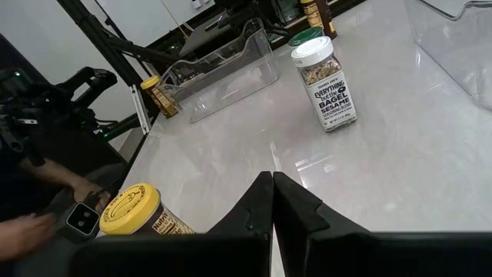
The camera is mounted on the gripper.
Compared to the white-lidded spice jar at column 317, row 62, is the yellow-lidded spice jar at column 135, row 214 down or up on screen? down
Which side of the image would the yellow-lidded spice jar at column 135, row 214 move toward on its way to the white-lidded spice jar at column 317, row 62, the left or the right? right
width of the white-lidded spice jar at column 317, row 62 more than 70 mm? no
